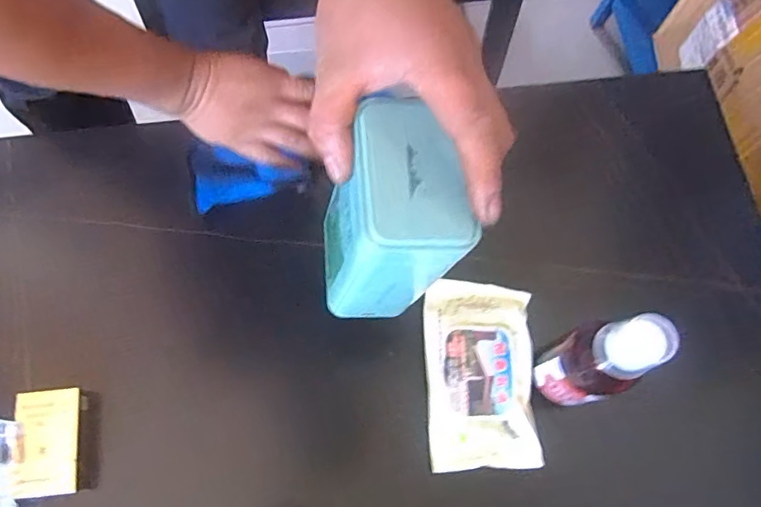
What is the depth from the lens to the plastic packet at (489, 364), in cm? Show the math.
Edge pixels: (477, 282), (487, 468)
Physical span across the line of sight ≈ 16.2 cm
Apparent span = √((487 - 477)² + (468 - 282)²) = 186 px
Focal length ≈ 500 px
Distance = focal length × physical span / apparent span = 500 × 16.2 / 186 = 43.5 cm
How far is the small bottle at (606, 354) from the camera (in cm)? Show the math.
Edge pixels: (533, 383), (680, 337)
Physical span across the line of sight ≈ 11.5 cm
Apparent span = √((680 - 533)² + (383 - 337)²) = 154 px
Distance = focal length × physical span / apparent span = 500 × 11.5 / 154 = 37.3 cm
